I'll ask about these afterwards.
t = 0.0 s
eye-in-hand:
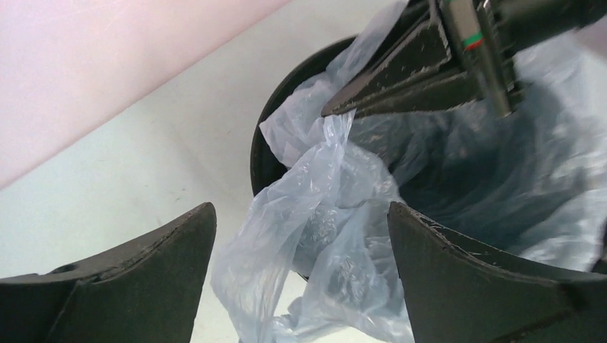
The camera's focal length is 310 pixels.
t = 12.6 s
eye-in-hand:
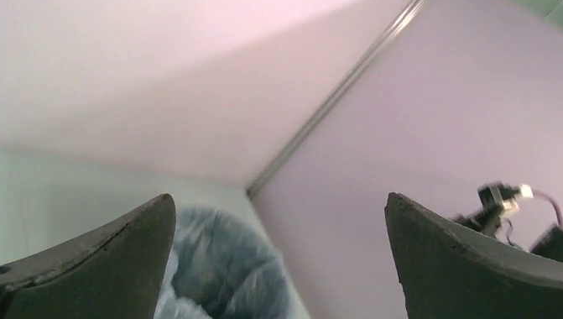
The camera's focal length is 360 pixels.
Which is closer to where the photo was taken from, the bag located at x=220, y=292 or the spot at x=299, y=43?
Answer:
the bag located at x=220, y=292
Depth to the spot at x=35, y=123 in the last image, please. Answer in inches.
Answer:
30.3 inches
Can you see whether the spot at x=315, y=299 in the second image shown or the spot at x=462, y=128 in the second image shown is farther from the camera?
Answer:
the spot at x=315, y=299 in the second image shown
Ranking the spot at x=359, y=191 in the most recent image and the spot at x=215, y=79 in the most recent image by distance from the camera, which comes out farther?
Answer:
the spot at x=359, y=191 in the most recent image
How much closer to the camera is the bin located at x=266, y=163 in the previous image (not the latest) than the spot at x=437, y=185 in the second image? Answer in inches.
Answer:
26.4 inches
